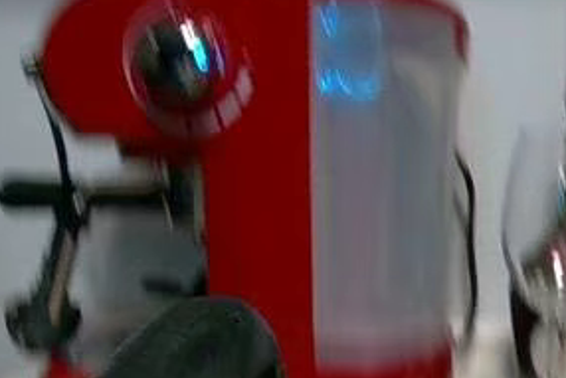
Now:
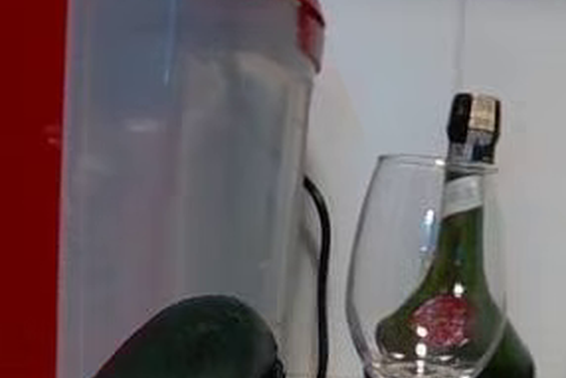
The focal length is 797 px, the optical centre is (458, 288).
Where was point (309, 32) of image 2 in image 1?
[462, 45]
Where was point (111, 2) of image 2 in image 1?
[338, 45]
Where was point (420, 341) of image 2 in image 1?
[557, 273]
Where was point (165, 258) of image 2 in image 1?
[379, 219]
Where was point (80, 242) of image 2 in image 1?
[325, 211]
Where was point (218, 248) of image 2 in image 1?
[413, 210]
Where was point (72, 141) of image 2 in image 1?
[316, 142]
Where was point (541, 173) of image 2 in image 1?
out of view
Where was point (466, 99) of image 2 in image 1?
out of view
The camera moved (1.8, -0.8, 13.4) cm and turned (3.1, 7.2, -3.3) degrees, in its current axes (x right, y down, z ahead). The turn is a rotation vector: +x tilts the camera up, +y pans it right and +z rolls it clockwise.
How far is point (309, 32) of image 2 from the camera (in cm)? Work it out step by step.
Same point in image 1: (462, 45)
Lens distortion: small
Without the rotation = (462, 45) rotated by (-3.1, -7.2, 3.3) degrees = (375, 88)
Parallax in x = 375 - 309 = 66 px
Pixels from centre = 375 - 458 = -83 px
Depth = (focal length · move right - pixels from centre · move ahead) / parallax = (797 · 1.8 - (-83) · 13.4) / 66 = (1434.6 - (-1112.2)) / 66 = 2546.8 / 66 = 38.6 cm
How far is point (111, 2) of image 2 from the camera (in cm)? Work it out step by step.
Same point in image 1: (338, 45)
Lens distortion: small
Without the rotation = (338, 45) rotated by (-3.1, -7.2, 3.3) degrees = (249, 76)
Parallax in x = 249 - 111 = 138 px
Pixels from centre = 249 - 458 = -209 px
Depth = (focal length · move right - pixels from centre · move ahead) / parallax = (797 · 1.8 - (-209) · 13.4) / 138 = (1434.6 - (-2800.6)) / 138 = 4235.2 / 138 = 30.7 cm
